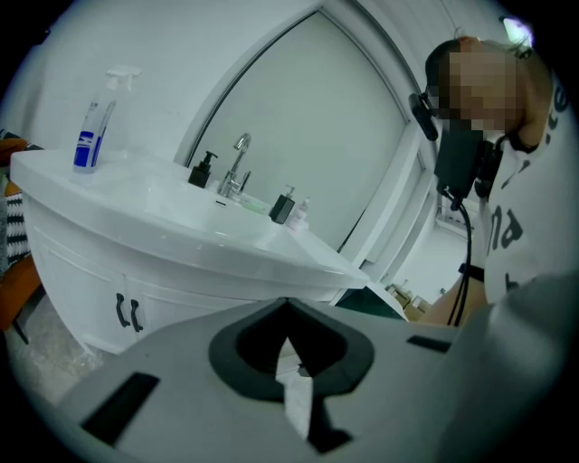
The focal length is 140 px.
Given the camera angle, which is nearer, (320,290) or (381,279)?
(320,290)

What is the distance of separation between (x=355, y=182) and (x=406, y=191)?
4.000ft

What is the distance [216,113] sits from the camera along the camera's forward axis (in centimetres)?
54.4

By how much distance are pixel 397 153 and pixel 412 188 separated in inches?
33.87

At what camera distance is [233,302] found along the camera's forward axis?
273 mm

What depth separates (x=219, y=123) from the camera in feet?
1.889

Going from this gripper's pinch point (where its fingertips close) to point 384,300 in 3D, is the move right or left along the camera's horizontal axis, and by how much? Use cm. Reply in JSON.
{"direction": "right", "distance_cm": 58.1}

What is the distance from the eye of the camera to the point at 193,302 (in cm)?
23.0

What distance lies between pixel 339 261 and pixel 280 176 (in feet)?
2.157

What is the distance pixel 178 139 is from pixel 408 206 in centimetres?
273.2

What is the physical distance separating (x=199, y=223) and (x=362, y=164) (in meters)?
1.347

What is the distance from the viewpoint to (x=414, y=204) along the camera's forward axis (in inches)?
66.27

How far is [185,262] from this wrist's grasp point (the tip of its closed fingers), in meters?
0.157

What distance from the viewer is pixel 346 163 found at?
3.387 ft

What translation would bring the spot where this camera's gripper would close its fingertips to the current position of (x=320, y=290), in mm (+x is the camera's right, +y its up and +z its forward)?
(91, -130, 283)

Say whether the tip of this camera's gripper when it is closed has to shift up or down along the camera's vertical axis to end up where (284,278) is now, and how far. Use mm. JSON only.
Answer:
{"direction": "down", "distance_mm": 37}

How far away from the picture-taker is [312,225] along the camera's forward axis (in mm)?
1179

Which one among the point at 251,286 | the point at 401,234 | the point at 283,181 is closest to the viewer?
the point at 251,286

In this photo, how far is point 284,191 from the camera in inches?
36.51

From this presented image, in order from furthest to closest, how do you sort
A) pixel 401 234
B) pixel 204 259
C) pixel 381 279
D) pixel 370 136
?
pixel 381 279 → pixel 401 234 → pixel 370 136 → pixel 204 259

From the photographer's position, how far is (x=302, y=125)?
2.494 ft

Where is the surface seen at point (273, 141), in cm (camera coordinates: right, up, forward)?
(-8.9, 54.8, 74.3)

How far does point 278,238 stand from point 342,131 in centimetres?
97.7

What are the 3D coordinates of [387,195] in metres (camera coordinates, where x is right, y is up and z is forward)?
(1.045, 0.372, 1.227)

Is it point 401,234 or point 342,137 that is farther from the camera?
point 401,234

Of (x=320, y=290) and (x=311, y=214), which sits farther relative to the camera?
(x=311, y=214)

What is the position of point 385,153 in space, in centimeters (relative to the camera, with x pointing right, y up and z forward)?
(104.9, 83.9, 116.6)
